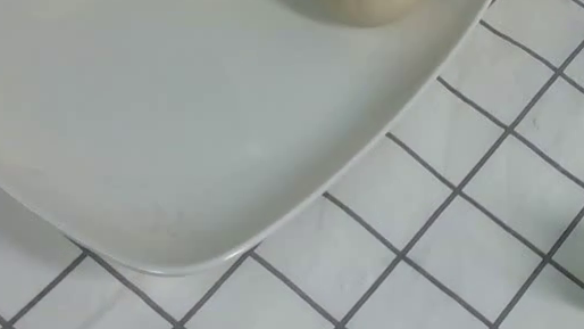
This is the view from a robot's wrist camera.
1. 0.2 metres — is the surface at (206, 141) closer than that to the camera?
Nope.
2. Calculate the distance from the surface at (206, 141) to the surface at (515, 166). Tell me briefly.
I'd say 0.132 metres.
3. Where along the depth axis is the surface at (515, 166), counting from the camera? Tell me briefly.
Approximately 0.437 metres.
